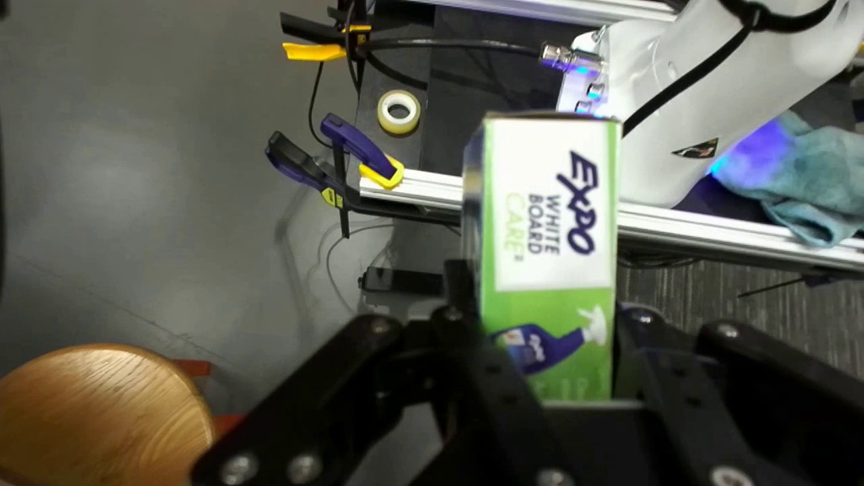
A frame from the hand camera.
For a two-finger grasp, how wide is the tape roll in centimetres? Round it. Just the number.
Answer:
5
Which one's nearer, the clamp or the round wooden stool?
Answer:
clamp
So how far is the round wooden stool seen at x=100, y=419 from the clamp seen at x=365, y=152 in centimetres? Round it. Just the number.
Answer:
54
